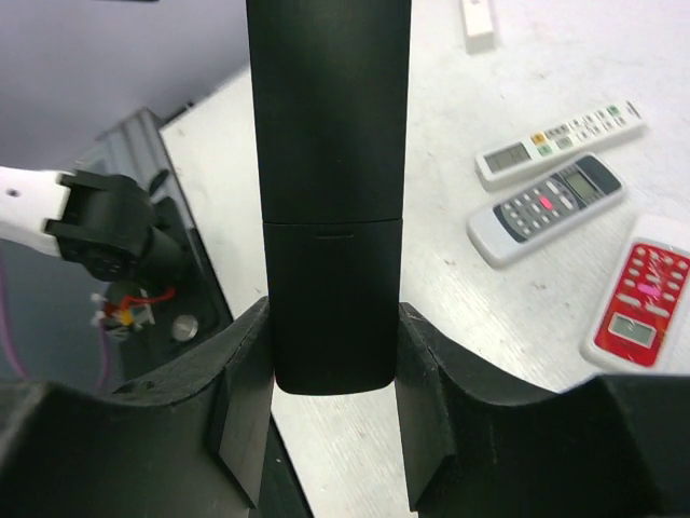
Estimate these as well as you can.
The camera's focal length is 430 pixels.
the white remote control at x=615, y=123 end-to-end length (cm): 15
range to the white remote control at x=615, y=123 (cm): 38
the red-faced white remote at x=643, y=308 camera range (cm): 32
